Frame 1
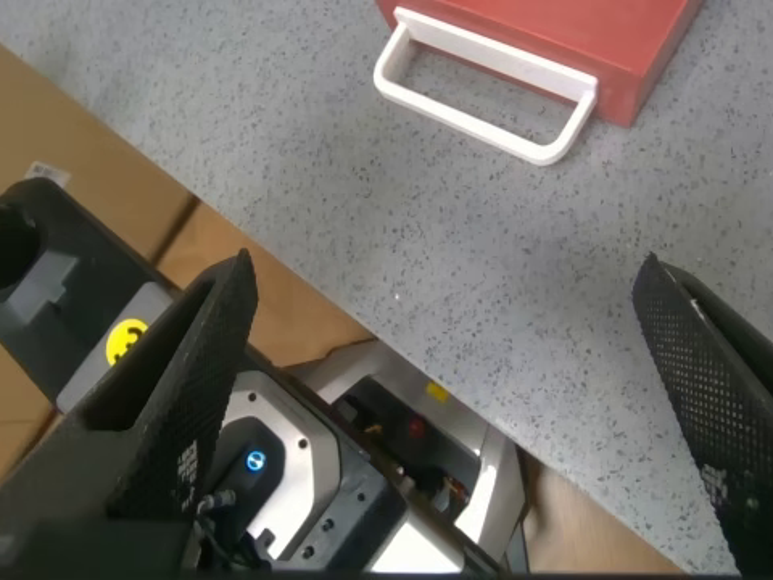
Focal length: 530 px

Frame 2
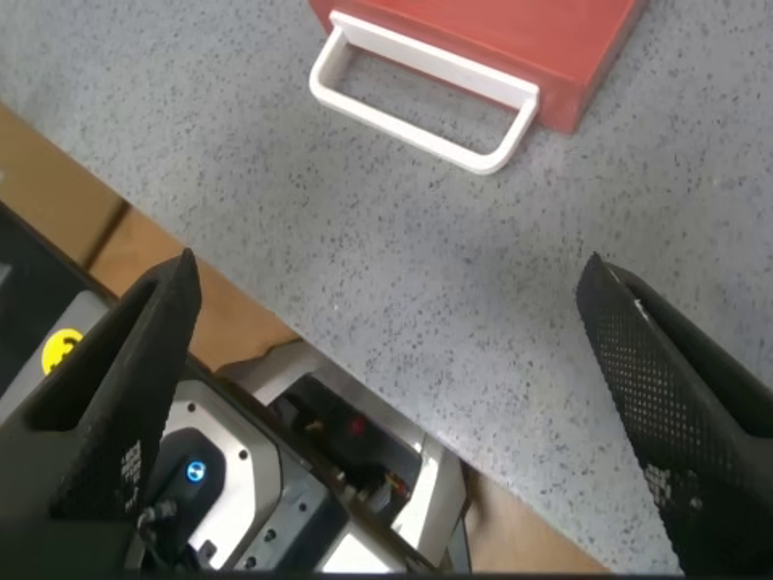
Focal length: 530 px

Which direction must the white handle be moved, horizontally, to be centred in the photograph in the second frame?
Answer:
Left
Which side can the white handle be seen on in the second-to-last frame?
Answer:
Right
